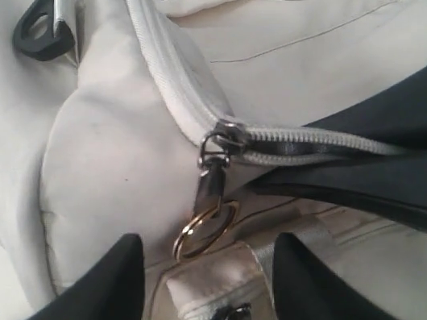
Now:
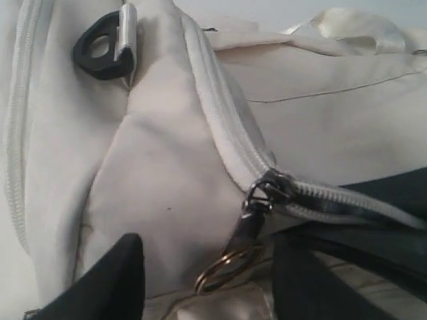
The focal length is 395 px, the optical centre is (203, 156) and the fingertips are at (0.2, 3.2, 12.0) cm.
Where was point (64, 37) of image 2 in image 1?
[0, 24]
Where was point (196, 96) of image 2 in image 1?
[141, 58]
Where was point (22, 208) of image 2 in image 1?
out of view
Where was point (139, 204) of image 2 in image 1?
[95, 180]
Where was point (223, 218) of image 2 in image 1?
[186, 180]
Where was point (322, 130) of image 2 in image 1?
[304, 78]
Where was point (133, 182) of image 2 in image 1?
[83, 159]
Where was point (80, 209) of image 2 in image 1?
[35, 196]
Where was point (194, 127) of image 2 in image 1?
[143, 91]
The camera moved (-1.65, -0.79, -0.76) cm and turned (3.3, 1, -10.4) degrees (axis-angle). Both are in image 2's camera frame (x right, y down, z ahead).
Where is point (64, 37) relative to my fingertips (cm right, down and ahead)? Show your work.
Same point in image 1: (0, 24)
Lens distortion: small
Corrected for the turn = (0, 24) rotated by (-3.3, -1, 10.4) degrees = (20, 13)
Shift in x = 20 - 64 = -44 px
Pixels from centre = 20 - 203 = -183 px
Depth = (focal length · move right - pixels from centre · move ahead) / shift = (395 · (-1.65) - (-183) · (-0.76)) / (-44) = (-651.75 - 139.08) / (-44) = -790.83 / (-44) = 18.0 cm
Right of the camera = (x - centre x) · depth / focal length = (64 - 203) · 18.0 / 395 = -6.3 cm
Down from the camera = (y - centre y) · depth / focal length = (37 - 156) · 18.0 / 395 = -5.4 cm
From the fingertips = (right, down, depth) - fingertips = (-6.3, -5.4, 18.0) - (0.2, 3.2, 12.0) = (-6.5, -8.6, 6.0) cm
Between the fingers? no
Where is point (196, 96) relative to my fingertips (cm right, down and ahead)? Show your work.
Same point in image 1: (141, 58)
Lens distortion: small
Corrected for the turn = (141, 58) rotated by (-3.3, -1, 10.4) degrees = (151, 71)
Shift in x = 151 - 196 = -45 px
Pixels from centre = 151 - 203 = -52 px
Depth = (focal length · move right - pixels from centre · move ahead) / shift = (395 · (-1.65) - (-52) · (-0.76)) / (-45) = (-651.75 - 39.52) / (-45) = -691.27 / (-45) = 15.4 cm
Right of the camera = (x - centre x) · depth / focal length = (196 - 203) · 15.4 / 395 = -0.3 cm
Down from the camera = (y - centre y) · depth / focal length = (96 - 156) · 15.4 / 395 = -2.3 cm
From the fingertips = (right, down, depth) - fingertips = (-0.3, -2.3, 15.4) - (0.2, 3.2, 12.0) = (-0.5, -5.5, 3.4) cm
Between the fingers? no
